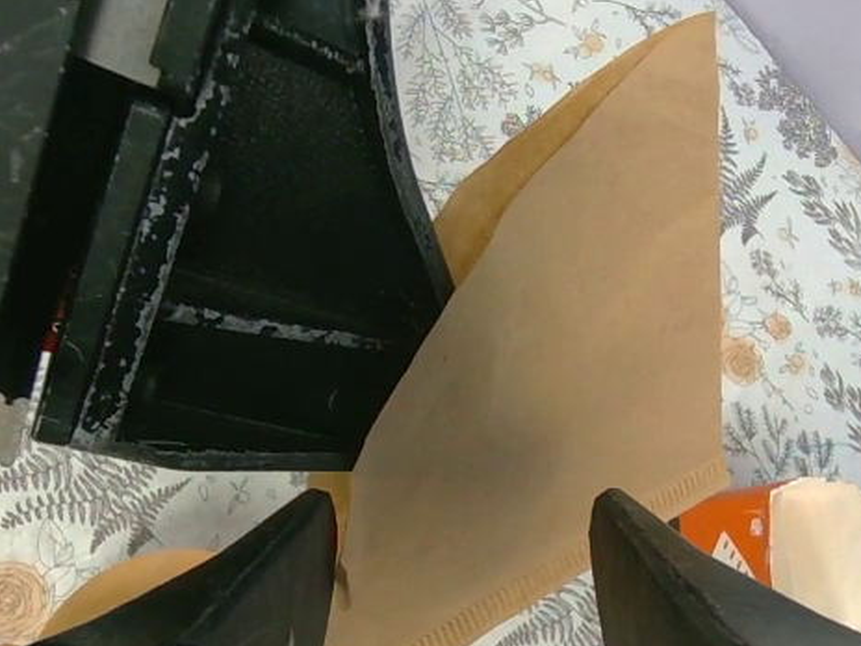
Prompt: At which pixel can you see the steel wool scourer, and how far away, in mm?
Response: No steel wool scourer visible

Prompt: Would the gripper still be short of the filter seen at x=581, y=323 after advancing 10 millimetres in the direction it points?
Response: Yes

